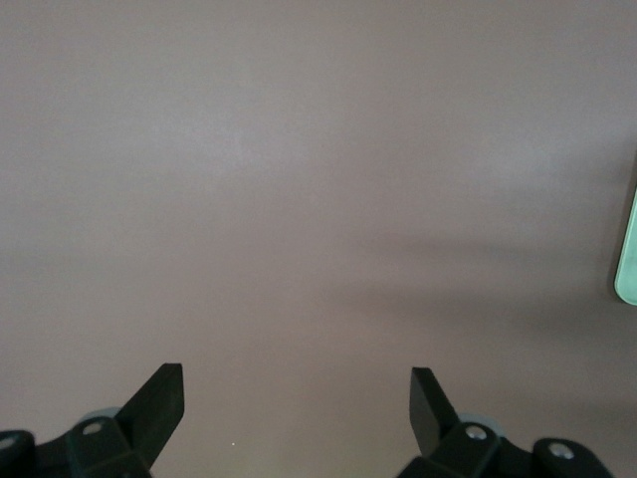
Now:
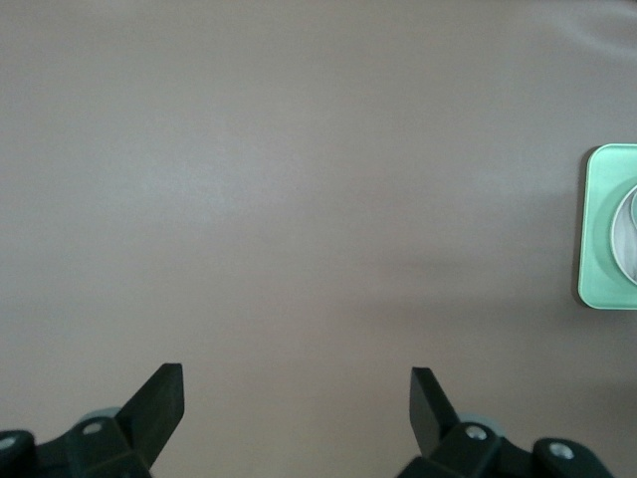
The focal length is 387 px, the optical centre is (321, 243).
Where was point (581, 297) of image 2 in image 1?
[618, 291]
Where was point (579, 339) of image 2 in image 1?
[608, 335]
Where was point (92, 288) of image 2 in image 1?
[93, 235]
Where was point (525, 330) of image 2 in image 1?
[551, 320]
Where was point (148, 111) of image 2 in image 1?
[164, 44]
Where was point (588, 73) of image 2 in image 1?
out of view
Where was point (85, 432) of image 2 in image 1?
on the gripper
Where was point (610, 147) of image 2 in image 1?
out of view
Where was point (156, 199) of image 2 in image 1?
[168, 145]
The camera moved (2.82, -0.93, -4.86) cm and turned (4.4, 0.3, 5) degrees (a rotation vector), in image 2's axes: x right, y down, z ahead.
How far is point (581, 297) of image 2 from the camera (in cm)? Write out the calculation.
Same point in image 1: (618, 291)
Lens distortion: small
Without the rotation = (618, 291) rotated by (-4.4, -0.3, -5) degrees = (622, 295)
Parallax in x = 622 - 581 = 41 px
Pixels from centre = 622 - 321 = 301 px
Depth = (focal length * move right - pixels from centre * move ahead) / parallax = (387 * 2.82 - 301 * (-4.86)) / 41 = (1091.34 - (-1462.86)) / 41 = 2554.2 / 41 = 62.3 cm
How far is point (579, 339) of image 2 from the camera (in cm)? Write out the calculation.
Same point in image 1: (608, 335)
Lens distortion: small
Without the rotation = (608, 335) rotated by (-4.4, -0.3, -5) degrees = (619, 341)
Parallax in x = 619 - 579 = 40 px
Pixels from centre = 619 - 321 = 298 px
Depth = (focal length * move right - pixels from centre * move ahead) / parallax = (387 * 2.82 - 298 * (-4.86)) / 40 = (1091.34 - (-1448.28)) / 40 = 2539.62 / 40 = 63.5 cm
